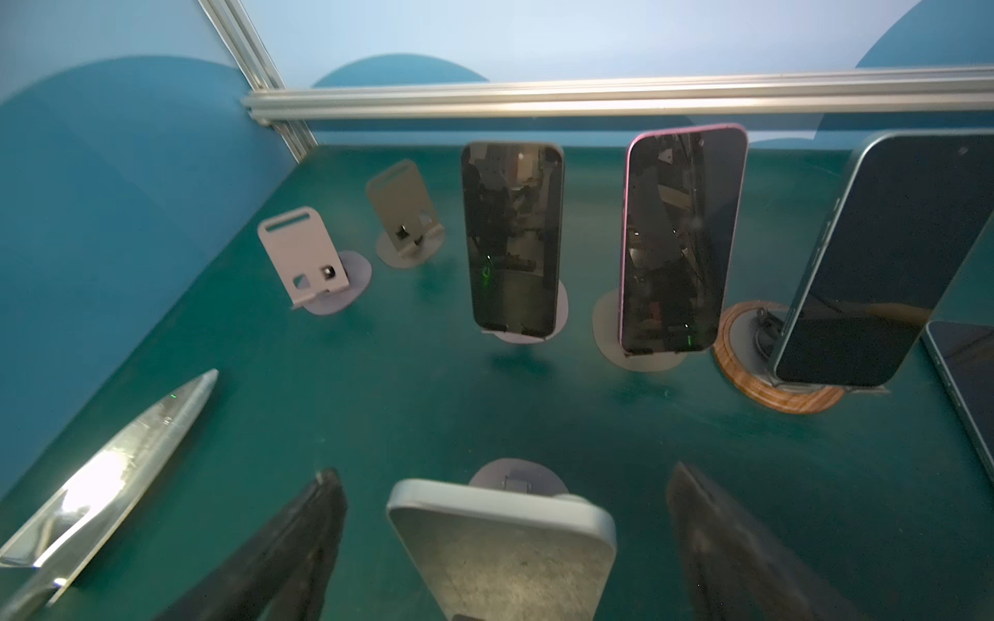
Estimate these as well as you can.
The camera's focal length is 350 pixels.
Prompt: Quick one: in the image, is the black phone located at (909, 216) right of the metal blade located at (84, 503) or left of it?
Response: right

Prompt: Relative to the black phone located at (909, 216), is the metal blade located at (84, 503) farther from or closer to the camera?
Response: farther

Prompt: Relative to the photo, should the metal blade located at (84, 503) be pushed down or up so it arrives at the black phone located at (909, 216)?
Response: up

